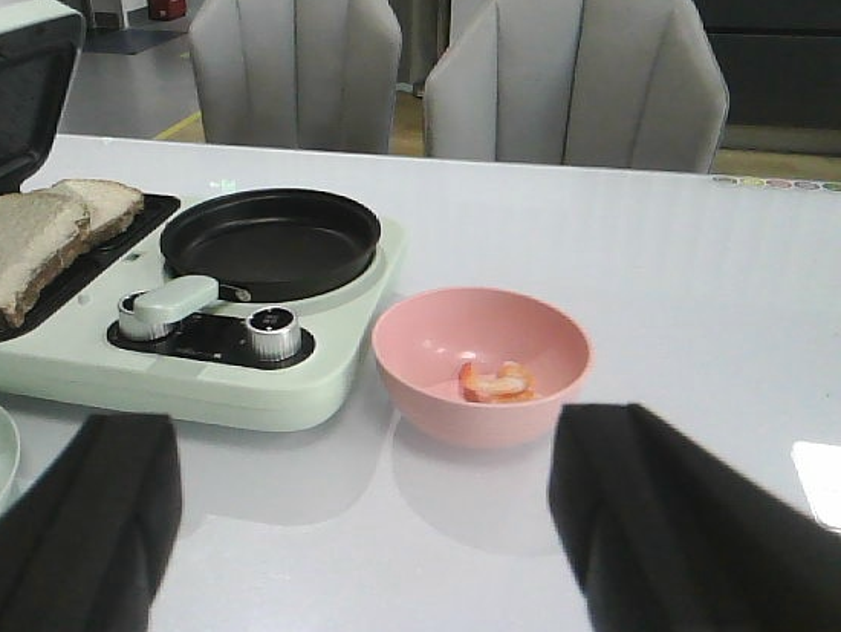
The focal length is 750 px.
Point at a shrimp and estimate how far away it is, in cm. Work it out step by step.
Pixel: (513, 383)
Edge pixels: (461, 384), (533, 381)
Apparent size = sqrt((533 - 461)^2 + (384 - 381)^2) = 72 px
Actual size ≈ 4.5 cm
Distance = focal length * actual size / apparent size = 750 * 4.5 / 72 = 46.9 cm
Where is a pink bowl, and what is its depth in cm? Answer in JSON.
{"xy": [435, 331], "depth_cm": 51.0}
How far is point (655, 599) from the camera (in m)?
0.07
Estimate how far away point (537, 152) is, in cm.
133.8
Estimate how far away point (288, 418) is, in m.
0.43
